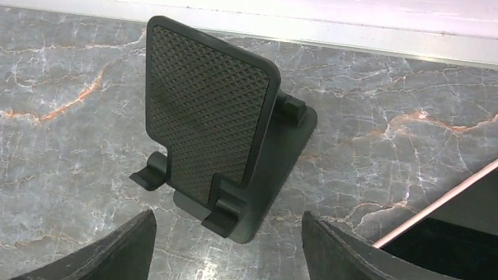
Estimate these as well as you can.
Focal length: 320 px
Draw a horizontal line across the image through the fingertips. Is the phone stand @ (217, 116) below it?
no
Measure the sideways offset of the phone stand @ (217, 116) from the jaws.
left 0.2 inches
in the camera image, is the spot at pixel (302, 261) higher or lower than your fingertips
lower
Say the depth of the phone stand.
5.9 inches
